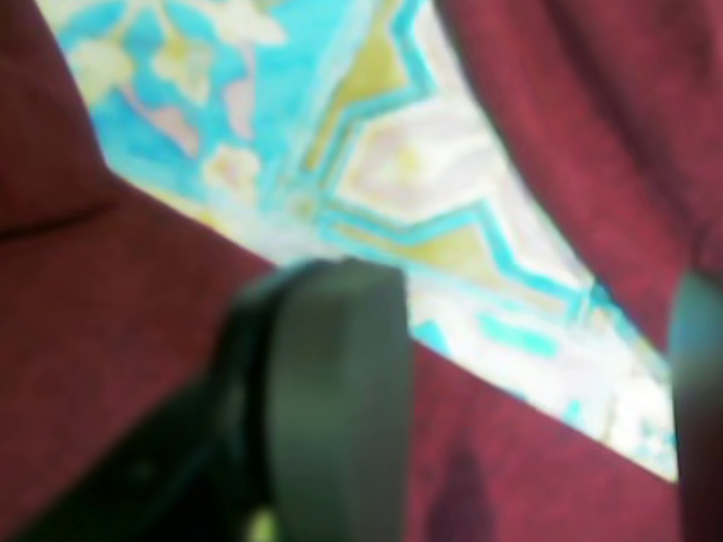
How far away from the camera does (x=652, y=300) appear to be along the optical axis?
0.721 ft

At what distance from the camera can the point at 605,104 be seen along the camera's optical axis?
9.15 inches

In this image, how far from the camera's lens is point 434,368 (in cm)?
21.5

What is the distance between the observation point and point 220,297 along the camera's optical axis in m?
0.22

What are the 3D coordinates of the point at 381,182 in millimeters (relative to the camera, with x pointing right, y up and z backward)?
(6, 20, -226)

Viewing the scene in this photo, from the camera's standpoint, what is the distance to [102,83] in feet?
0.74

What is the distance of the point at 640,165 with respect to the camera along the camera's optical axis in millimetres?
229

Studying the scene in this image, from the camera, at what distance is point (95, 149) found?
22.2cm

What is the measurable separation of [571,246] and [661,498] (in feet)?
0.21

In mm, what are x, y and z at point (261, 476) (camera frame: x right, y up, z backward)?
(-9, -19, -87)

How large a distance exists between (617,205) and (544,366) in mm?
44

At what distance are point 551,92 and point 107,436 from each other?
0.13m

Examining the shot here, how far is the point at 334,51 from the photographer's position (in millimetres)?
232

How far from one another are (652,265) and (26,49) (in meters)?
0.15

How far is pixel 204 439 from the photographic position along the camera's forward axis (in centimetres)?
8.6

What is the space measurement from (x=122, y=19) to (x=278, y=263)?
6.5 cm

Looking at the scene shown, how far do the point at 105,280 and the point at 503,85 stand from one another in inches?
4.05

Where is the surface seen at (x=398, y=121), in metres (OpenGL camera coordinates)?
(0.010, 0.035, -0.229)
